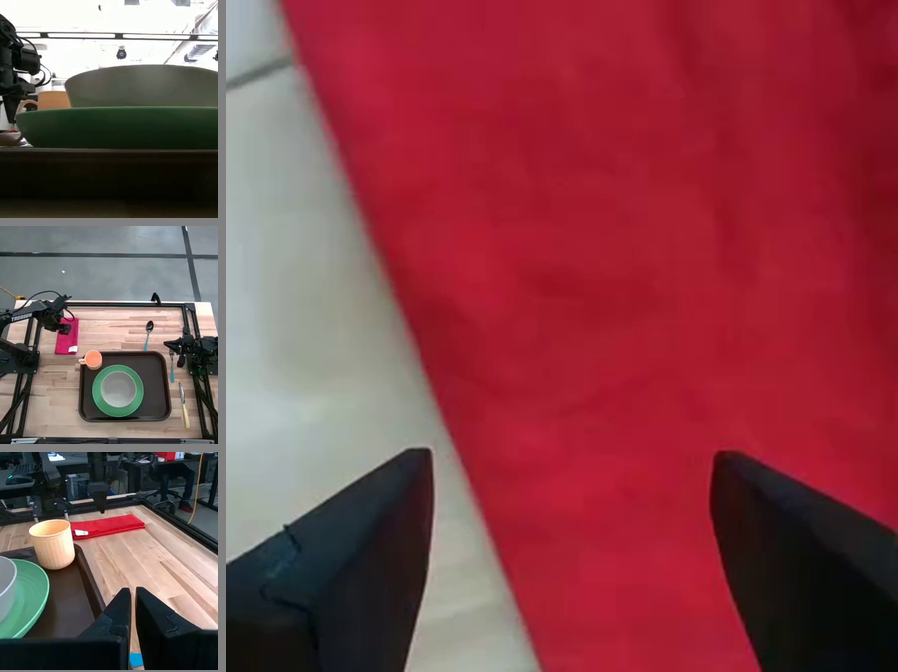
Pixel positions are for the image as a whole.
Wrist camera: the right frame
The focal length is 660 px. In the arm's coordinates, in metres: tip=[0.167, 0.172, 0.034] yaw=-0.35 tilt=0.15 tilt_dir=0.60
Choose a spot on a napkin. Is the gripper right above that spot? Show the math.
Napkin: at (681, 305)
Spot straight below the gripper: (556, 423)
Gap right in the image ≈ 0.026 m
Gap up in the image ≈ 0.026 m
Image right, in the arm's axes = (cos(yaw), sin(yaw)) = (cos(-0.35), sin(-0.35)) = (0.939, -0.343)
Image up, in the arm's axes = (-sin(yaw), cos(yaw)) = (0.343, 0.939)
Move = gap right × image right + gap up × image up = 0.026 × (0.939, -0.343) + 0.026 × (0.343, 0.939) = (0.033, 0.015) m
Target = tip + move = (0.167, 0.172) + (0.033, 0.015) = (0.200, 0.187) m
Distance to move = √(0.033² + 0.015²) = 0.036 m
Lined up (within 0.02 m)? 0.036 ≥ 0.02, so no
